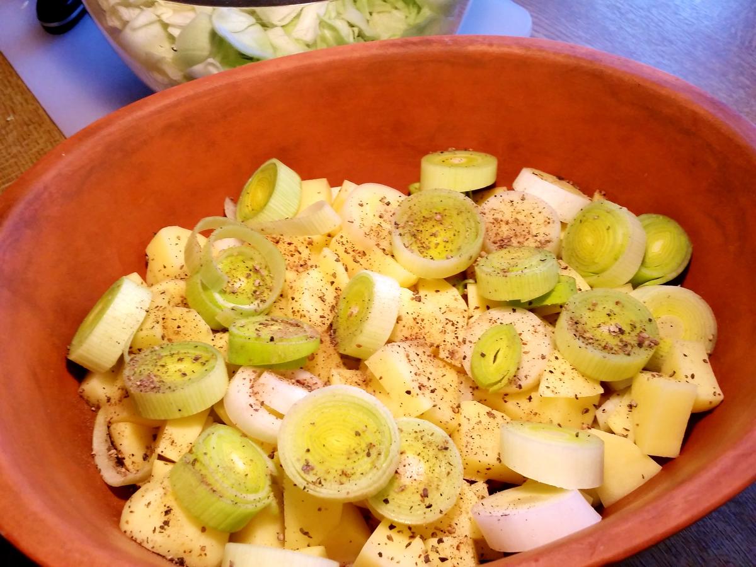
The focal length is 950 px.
- Any idea how wide the white leek ring seen at column 339, row 443 is? No need to be exact.
- My estimate is 36 mm.
- Need the leek slice seen at column 532, row 515's length. No need to be exact.
- Somewhere around 36 mm.
- Please give distance of the white leek ring seen at column 339, row 443 from the leek slice seen at column 532, row 515. No need to be exact.
- That's roughly 60 mm.
- Along the viewing direction, how far away is the leek slice seen at column 532, row 515? No need to be exact.
- It's roughly 277 mm from the lens.
